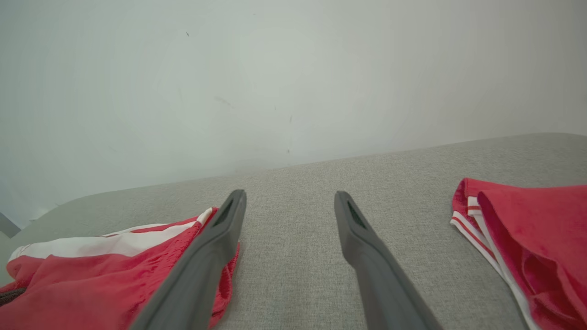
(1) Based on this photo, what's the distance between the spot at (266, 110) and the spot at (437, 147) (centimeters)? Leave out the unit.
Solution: 39.3
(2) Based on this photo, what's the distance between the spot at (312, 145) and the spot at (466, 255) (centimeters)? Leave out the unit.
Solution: 47.5
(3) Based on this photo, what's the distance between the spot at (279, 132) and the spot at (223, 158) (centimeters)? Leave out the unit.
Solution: 19.7
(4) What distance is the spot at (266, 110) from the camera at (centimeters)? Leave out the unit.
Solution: 58.2
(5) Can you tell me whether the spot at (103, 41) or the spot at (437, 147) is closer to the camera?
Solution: spot at (437, 147)
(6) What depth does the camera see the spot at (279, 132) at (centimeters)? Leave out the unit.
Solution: 61.3
